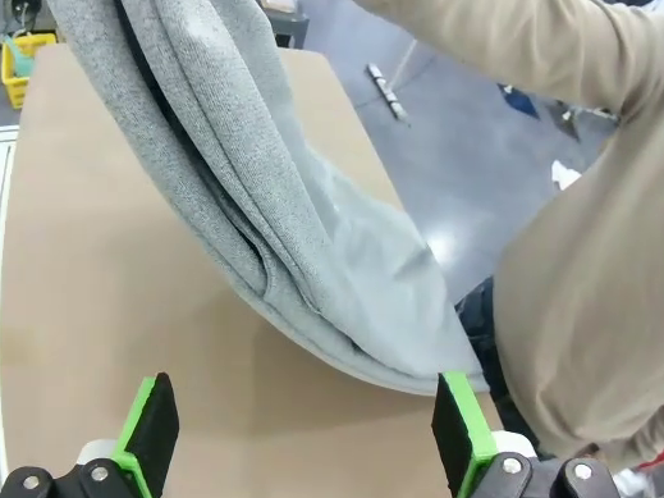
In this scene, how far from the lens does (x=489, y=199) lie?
2366 millimetres

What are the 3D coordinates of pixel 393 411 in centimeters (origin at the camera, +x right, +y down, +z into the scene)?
(7.5, 19.6, 53.7)

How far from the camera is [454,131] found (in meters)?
2.620

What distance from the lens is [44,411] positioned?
0.391 meters

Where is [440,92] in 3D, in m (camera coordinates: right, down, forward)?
(0.707, -1.008, 2.847)

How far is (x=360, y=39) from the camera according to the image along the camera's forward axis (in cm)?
292.5

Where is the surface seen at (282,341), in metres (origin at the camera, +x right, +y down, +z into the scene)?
(-0.058, 0.108, 0.540)

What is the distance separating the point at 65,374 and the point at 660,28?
71.6cm

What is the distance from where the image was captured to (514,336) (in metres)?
0.600

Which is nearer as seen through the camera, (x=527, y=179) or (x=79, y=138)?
(x=79, y=138)

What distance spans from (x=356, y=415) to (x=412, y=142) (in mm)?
2067

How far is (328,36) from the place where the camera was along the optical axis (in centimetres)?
282.4

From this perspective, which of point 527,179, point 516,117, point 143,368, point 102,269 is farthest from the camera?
point 516,117

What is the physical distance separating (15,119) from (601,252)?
202.3cm

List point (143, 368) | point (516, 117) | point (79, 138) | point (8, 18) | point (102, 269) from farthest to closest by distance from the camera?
point (516, 117) → point (8, 18) → point (79, 138) → point (102, 269) → point (143, 368)

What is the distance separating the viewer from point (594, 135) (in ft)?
11.583

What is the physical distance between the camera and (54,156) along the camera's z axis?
56.7 centimetres

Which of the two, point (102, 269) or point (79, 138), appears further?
point (79, 138)

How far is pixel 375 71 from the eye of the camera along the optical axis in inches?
104.51

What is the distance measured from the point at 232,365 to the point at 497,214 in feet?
6.847

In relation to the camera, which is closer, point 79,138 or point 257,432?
point 257,432

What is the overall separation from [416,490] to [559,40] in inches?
19.27

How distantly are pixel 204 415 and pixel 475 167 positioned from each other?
7.620 feet
